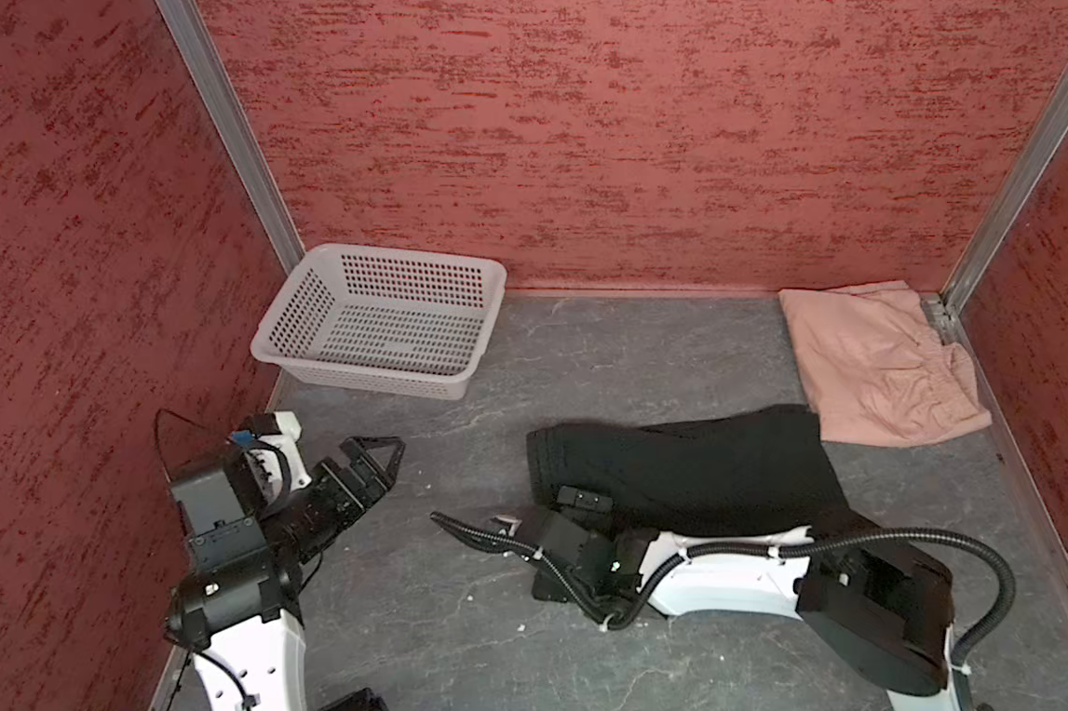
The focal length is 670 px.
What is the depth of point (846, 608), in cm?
48.0
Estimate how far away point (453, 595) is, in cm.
88.2
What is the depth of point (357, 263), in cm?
117.0
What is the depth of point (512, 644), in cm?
85.0
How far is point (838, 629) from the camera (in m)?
0.49
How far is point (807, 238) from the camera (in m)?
1.17
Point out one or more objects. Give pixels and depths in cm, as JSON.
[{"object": "pink shorts", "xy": [875, 370], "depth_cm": 110.2}, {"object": "white plastic basket", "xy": [408, 321], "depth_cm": 118.8}]
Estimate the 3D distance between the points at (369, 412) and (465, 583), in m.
0.33
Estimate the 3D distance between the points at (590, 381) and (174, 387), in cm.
58.7
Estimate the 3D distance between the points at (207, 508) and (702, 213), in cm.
84.5
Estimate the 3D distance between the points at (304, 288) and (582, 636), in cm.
72.2
